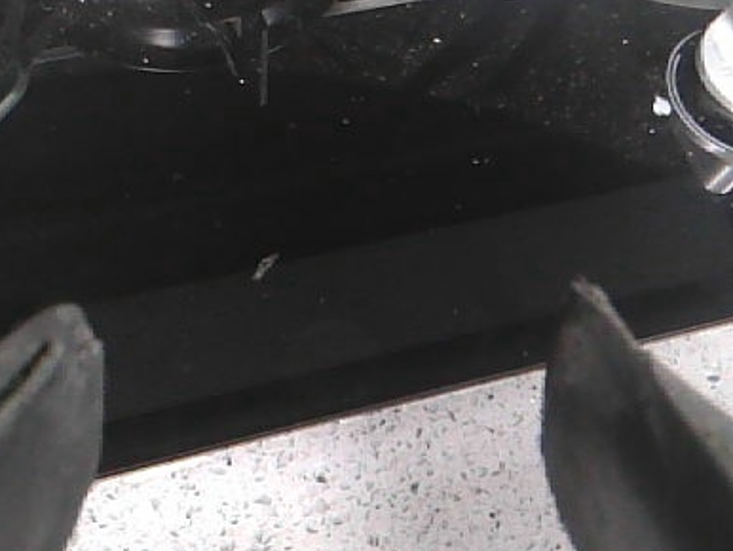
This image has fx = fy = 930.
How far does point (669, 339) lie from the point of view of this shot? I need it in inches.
10.7 in.
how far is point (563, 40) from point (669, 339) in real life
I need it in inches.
4.1 in.
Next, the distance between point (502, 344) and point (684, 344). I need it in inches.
2.1 in.
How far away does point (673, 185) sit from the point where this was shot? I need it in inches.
11.4 in.
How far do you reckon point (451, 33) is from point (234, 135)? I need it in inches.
3.2 in.
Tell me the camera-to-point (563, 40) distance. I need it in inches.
12.1 in.
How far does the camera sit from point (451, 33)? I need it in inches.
11.9 in.
